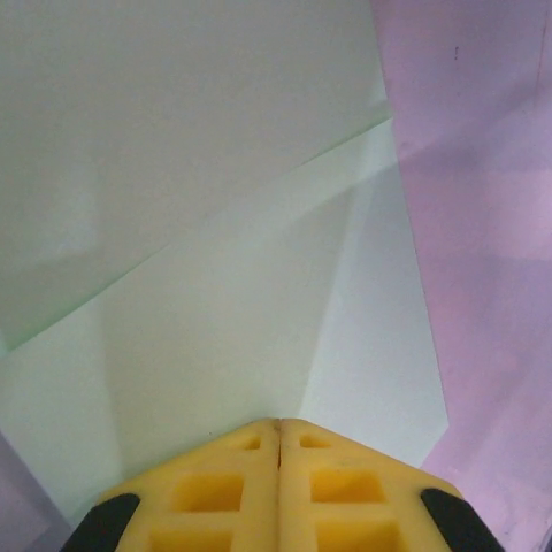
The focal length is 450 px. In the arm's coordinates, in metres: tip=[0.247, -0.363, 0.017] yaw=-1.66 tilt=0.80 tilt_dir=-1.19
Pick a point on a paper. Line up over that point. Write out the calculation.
Paper: pixel (192, 289)
Where the gripper would land: (273, 440)
Offset right in the picture ≈ -0.018 m
Offset up in the picture ≈ 0.035 m
Picture right, in the arm's axes = (cos(yaw), sin(yaw)) = (cos(-1.66), sin(-1.66)) = (-0.089, -0.996)
Picture up, in the arm's axes = (-sin(yaw), cos(yaw)) = (0.996, -0.089)
Move = offset right * picture right + offset up * picture up = -0.018 * (-0.089, -0.996) + 0.035 * (0.996, -0.089) = (0.036, 0.015) m
Goal = tip + move = (0.247, -0.363) + (0.036, 0.015) = (0.283, -0.348) m
Distance to move = sqrt(0.036^2 + 0.015^2) = 0.039 m
Lined up before the move (within 0.02 m)? 0.039 >= 0.02, so no
